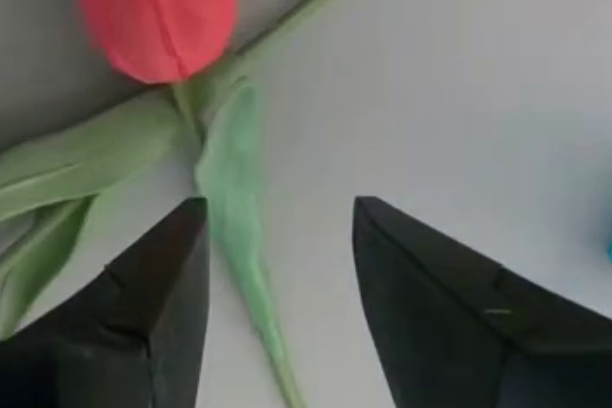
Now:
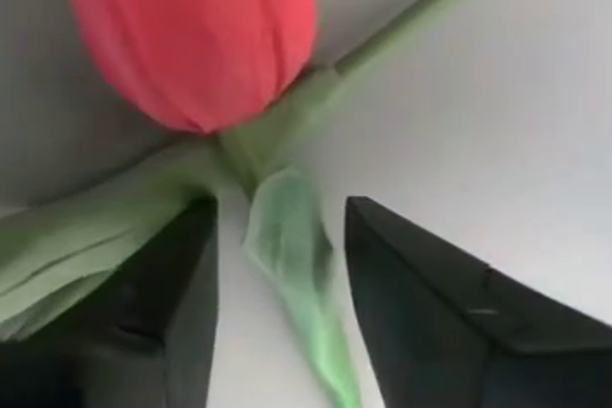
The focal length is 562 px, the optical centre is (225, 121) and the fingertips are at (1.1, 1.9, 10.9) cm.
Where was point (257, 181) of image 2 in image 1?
[203, 123]
